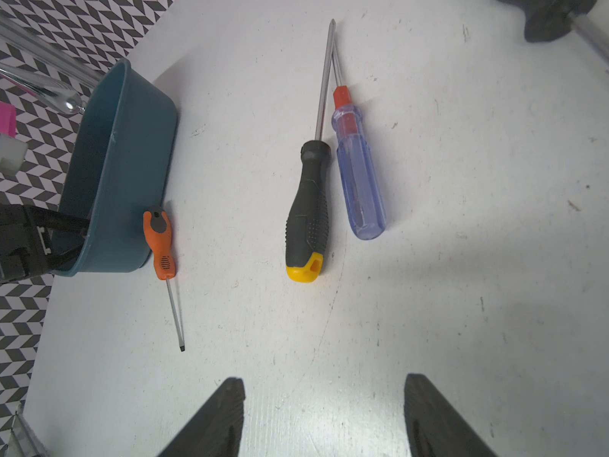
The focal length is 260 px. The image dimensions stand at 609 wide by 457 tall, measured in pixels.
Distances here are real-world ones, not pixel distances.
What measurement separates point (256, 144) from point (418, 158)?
144mm

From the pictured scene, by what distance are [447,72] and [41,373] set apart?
0.710 metres

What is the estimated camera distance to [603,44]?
4.10 inches

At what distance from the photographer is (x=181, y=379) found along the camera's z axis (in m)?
0.224

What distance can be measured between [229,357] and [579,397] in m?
0.194

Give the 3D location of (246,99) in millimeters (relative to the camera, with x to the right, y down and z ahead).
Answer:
(-57, -119, 258)

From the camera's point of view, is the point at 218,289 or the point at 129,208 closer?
the point at 218,289

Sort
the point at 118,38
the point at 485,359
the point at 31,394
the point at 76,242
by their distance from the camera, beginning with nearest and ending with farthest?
the point at 485,359 → the point at 76,242 → the point at 31,394 → the point at 118,38

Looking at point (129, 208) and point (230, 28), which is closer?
point (129, 208)

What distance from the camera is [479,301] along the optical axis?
0.114m

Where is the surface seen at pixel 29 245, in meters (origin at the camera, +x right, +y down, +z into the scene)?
(-0.270, 0.016, 0.250)

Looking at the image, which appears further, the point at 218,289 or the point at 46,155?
the point at 46,155

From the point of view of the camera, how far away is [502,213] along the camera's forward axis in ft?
0.382

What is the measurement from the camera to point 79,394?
0.339 metres

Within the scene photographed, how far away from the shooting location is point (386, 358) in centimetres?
13.1

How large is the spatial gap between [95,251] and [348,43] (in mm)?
295

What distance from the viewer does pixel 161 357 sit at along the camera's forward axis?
0.817ft

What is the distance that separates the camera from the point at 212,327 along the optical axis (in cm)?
21.5

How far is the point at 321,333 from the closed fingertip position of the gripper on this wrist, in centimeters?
6.3

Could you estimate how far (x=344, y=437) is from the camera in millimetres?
135

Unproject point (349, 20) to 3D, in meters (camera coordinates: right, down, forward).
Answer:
(0.034, -0.148, 0.200)

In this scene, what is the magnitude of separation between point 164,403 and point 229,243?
0.501ft

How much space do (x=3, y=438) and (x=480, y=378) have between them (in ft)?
2.702

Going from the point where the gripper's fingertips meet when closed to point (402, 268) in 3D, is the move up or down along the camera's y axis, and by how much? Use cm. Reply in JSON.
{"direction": "up", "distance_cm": 3.4}

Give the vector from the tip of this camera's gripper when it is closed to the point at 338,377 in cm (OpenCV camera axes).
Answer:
(1.4, 2.6, 5.1)

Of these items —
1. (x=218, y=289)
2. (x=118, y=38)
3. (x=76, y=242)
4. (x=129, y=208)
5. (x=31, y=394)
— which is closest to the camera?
(x=218, y=289)

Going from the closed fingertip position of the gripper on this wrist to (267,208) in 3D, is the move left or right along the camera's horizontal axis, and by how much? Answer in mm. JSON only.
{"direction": "left", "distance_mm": 35}
